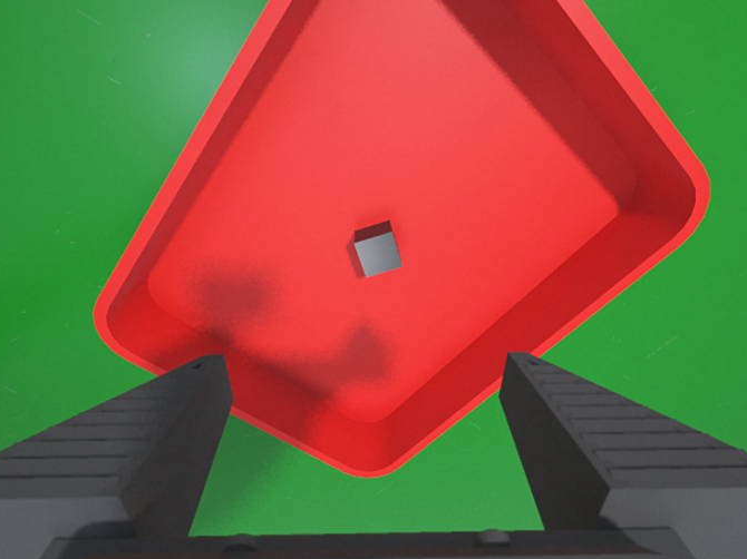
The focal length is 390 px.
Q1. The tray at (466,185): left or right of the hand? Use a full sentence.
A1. To bring the tool in line with the tray, nudge it right.

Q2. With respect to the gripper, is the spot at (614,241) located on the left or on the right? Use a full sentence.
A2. From the hand's current position, the spot at (614,241) is to the right.

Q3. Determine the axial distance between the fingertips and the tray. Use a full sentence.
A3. In the gripper's forward direction, the gap from the tips to the tray measures 151mm.

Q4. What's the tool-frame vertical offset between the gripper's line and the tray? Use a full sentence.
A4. The vertical component of the tray's offset from the gripper axis, in the wrist image, is 17mm up.

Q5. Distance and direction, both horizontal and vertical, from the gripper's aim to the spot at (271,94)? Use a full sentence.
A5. To line the gripper up with the spot at (271,94), it should move 49mm to the left and 64mm up.

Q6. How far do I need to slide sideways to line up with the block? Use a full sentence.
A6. The left/right gap between the gripper fingers and the block measures 6mm to the right.

